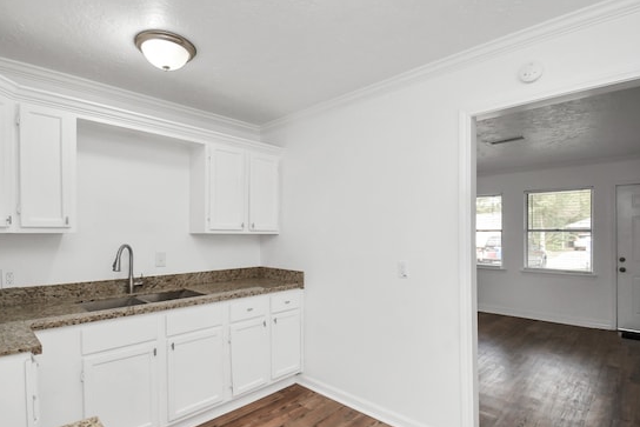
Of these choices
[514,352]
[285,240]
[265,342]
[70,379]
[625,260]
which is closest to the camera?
[70,379]

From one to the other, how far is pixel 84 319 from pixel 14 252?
788 millimetres

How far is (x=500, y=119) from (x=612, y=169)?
10.6ft

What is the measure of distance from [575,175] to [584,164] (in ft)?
0.66

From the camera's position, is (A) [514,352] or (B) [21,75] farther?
(A) [514,352]

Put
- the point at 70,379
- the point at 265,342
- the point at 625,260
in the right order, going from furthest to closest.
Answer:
the point at 625,260
the point at 265,342
the point at 70,379

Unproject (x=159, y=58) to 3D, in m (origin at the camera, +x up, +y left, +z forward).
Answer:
(0.91, 0.95, 2.14)

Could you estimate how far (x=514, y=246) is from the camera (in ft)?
20.8

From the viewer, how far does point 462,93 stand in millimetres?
2446

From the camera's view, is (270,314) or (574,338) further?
(574,338)

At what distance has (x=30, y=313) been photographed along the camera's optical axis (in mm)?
2030

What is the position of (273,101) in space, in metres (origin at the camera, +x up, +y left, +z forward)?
(0.96, 0.41, 3.16)

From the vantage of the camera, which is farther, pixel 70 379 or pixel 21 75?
pixel 21 75

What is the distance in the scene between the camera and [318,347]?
3.23 metres

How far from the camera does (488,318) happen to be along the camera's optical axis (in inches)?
240

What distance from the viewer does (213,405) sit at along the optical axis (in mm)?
2611

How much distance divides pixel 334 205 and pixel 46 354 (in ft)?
7.29

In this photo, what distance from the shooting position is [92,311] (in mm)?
2276

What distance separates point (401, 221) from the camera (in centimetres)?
271

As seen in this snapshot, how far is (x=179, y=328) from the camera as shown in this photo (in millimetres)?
2442

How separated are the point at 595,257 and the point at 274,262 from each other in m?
5.04

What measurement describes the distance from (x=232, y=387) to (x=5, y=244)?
6.05 ft

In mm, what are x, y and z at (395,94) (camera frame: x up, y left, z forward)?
(890, -566, 2783)
